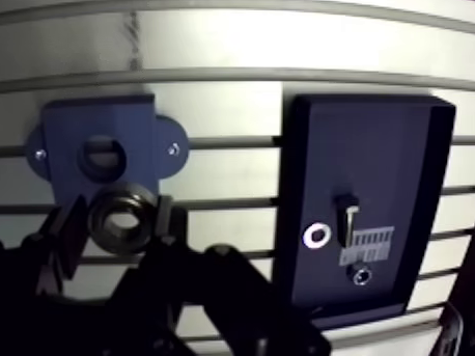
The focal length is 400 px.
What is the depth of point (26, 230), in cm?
30.7
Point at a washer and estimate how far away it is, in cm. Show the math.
Location: (316, 237)
Endpoints: (306, 246), (327, 225)
Apparent span = √((327 − 306)² + (246 − 225)²) = 30 px
True span ≈ 2.4 cm
Depth = focal length × true span / apparent span = 400 × 2.4 / 30 = 32.0 cm
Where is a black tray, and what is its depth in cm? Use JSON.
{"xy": [413, 142], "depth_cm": 28.6}
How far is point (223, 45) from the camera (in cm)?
25.7
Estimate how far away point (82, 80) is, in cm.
26.8
